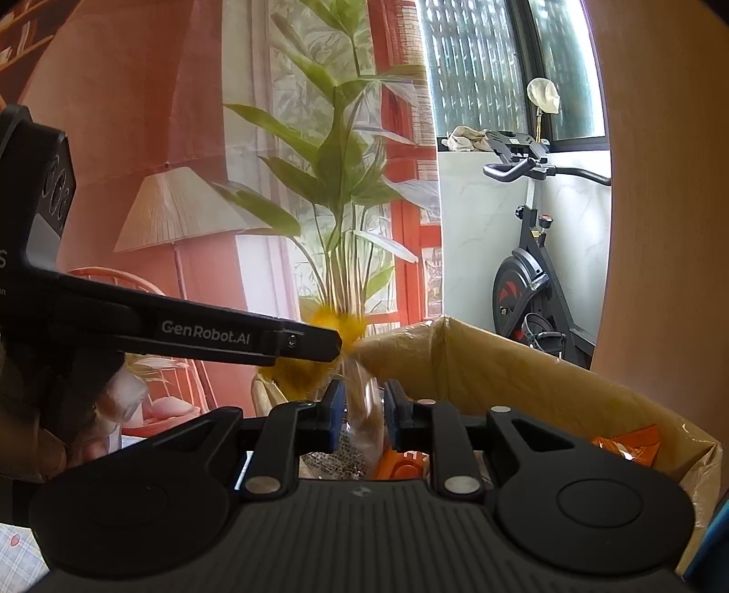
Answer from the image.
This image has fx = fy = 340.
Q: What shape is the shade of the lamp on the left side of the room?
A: It is a cone with its top cut off, wider at the bottom than at the top.
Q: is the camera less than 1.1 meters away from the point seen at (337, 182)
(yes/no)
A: yes
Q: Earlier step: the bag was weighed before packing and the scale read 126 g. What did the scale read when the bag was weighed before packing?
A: 126 g
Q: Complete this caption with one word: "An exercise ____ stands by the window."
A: bike
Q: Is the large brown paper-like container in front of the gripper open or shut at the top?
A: It is open at the top.
